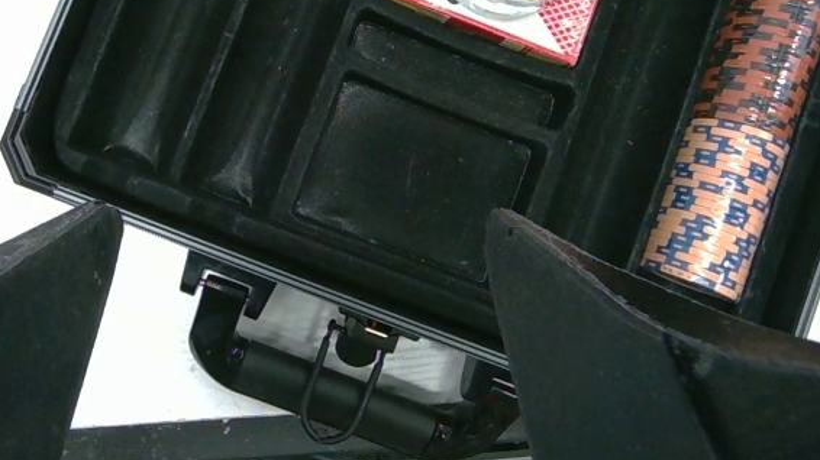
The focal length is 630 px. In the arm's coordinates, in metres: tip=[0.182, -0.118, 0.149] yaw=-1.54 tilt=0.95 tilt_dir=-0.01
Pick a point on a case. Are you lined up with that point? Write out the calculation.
Case: pixel (300, 129)
Going straight down, the gripper lands at: (296, 206)
Error right in the image ≈ 0.001 m
Error up in the image ≈ 0.033 m
Image right, in the arm's axes = (cos(yaw), sin(yaw)) = (cos(-1.54), sin(-1.54)) = (0.031, -1.000)
Image up, in the arm's axes = (-sin(yaw), cos(yaw)) = (1.000, 0.031)
Move = error right × image right + error up × image up = 0.001 × (0.031, -1.000) + 0.033 × (1.000, 0.031) = (0.033, 0.000) m
Goal = tip + move = (0.182, -0.118) + (0.033, 0.000) = (0.215, -0.118) m
Distance to move = √(0.033² + 0.000²) = 0.033 m
Lined up (within 0.02 m)? 0.033 ≥ 0.02, so no
